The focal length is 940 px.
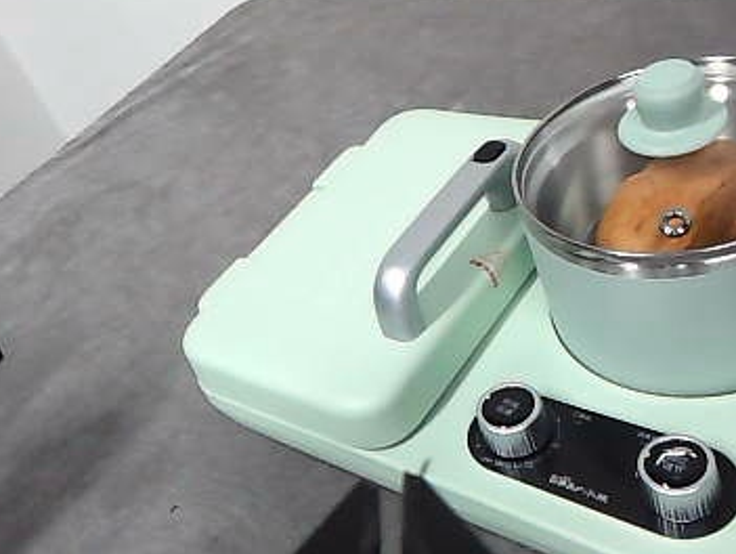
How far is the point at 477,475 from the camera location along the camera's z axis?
1.506 ft

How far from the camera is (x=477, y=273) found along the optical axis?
1.699ft

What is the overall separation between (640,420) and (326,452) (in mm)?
172

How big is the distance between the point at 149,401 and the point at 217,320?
0.445 feet

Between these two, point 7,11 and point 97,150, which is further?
point 7,11

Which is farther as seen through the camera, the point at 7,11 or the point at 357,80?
the point at 7,11

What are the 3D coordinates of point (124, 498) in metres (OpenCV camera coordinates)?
(-0.155, 0.141, 0.605)

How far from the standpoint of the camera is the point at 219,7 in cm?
125.1

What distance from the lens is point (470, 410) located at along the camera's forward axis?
488 mm

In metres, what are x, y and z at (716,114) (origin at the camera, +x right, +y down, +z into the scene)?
(0.157, -0.074, 0.427)

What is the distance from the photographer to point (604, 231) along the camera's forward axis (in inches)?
17.98

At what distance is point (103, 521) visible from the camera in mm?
597

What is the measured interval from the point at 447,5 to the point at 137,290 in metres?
0.448

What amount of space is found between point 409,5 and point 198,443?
1.904 ft

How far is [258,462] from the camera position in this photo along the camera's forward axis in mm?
590

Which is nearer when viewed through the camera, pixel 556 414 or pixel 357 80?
pixel 556 414

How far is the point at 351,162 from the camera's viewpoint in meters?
0.646

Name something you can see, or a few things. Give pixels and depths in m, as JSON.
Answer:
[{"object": "potato", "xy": [690, 194], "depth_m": 0.431}, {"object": "cooker", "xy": [330, 364], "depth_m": 0.504}, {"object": "lid", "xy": [686, 145], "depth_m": 0.422}, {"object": "table", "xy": [116, 477], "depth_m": 0.623}, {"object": "steamer", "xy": [703, 299], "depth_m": 0.408}]
